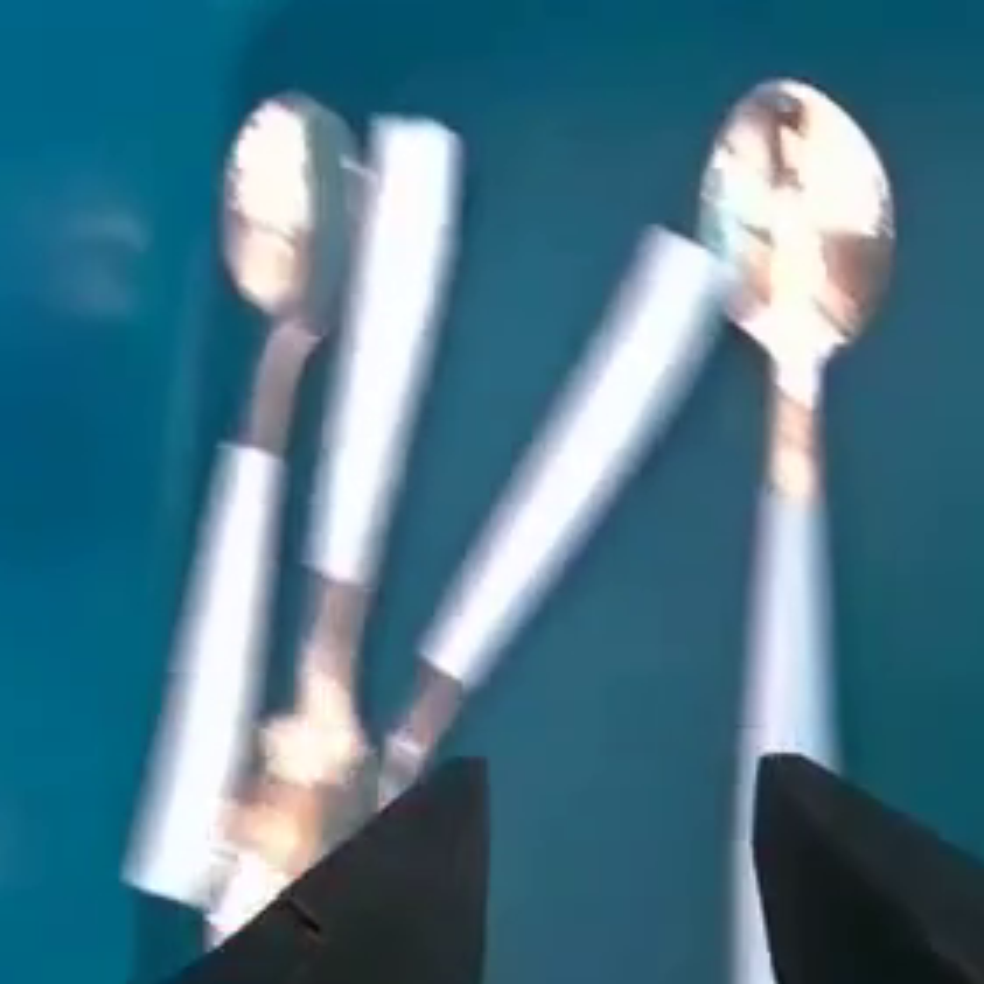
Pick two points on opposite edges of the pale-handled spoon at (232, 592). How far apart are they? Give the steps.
Physical size ~ 16.1 cm
Edges: (190, 900), (302, 99)
Size in the image = sqrt((302 - 190)**2 + (900 - 99)**2) = 809 px
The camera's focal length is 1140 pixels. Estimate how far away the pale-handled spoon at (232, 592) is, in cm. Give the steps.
Depth = focal length * physical size / size in the image = 1140 * 16.1 / 809 = 22.7 cm
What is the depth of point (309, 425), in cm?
23.3
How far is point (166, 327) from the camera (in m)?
0.234
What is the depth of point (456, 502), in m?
0.227
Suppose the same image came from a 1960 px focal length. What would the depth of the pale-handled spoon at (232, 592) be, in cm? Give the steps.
Depth = focal length * physical size / size in the image = 1960 * 16.1 / 809 = 39.0 cm
